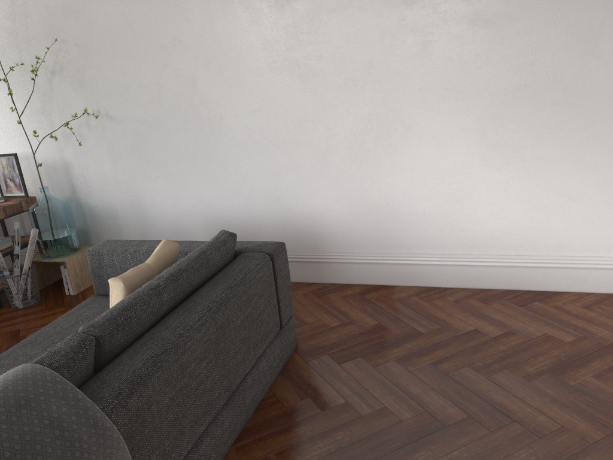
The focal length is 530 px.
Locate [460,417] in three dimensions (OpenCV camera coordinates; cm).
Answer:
(69, 79, 238)

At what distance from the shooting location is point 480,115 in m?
3.27

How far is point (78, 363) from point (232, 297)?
0.78 meters

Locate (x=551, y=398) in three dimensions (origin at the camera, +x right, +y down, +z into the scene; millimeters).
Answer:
(1123, 718, 2436)

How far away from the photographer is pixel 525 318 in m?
3.16

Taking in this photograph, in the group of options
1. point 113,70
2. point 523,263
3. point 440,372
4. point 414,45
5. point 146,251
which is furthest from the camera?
point 113,70

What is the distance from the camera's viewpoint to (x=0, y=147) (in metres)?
4.58

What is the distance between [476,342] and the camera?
9.69 feet

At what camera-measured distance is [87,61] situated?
4023mm

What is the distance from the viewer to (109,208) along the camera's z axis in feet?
14.5

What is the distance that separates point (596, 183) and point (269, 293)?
208 centimetres

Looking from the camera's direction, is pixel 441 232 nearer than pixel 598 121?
No

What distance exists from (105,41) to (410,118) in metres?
2.32

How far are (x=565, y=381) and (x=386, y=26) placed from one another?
2254mm

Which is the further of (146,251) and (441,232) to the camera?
(441,232)

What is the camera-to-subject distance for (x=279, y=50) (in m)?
3.53

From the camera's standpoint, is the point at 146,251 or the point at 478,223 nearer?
the point at 146,251

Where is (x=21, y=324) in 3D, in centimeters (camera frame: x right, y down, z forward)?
(-205, 60, 383)

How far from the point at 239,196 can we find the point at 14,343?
72.0 inches

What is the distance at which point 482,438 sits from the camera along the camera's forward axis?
2236mm

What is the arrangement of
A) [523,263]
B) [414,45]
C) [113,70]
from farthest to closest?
[113,70], [523,263], [414,45]

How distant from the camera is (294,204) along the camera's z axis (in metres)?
3.87

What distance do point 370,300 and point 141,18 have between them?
8.40ft
